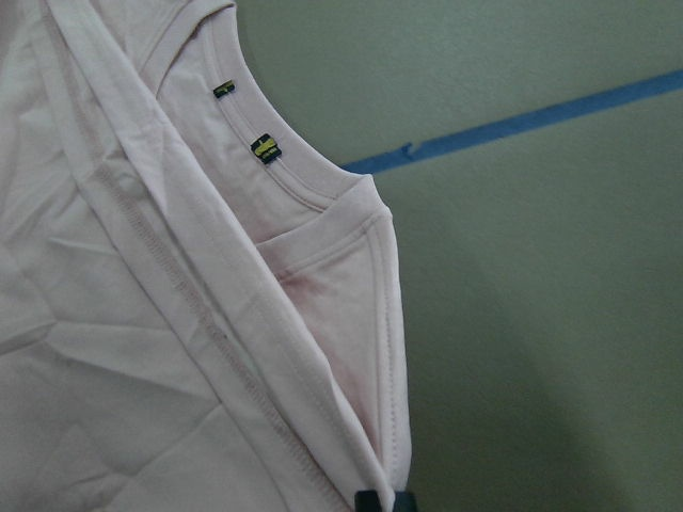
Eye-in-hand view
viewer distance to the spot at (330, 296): 8.8 inches.
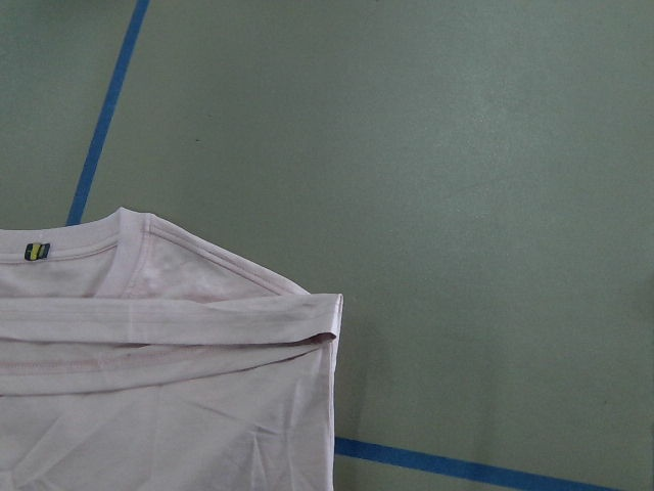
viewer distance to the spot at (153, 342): 12.1 inches.
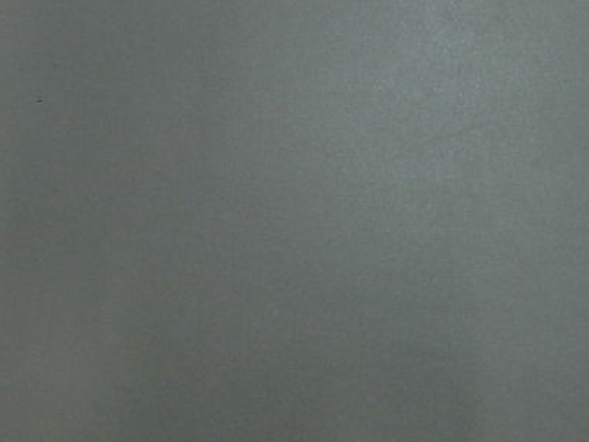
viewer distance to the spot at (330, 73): 13.7 inches.
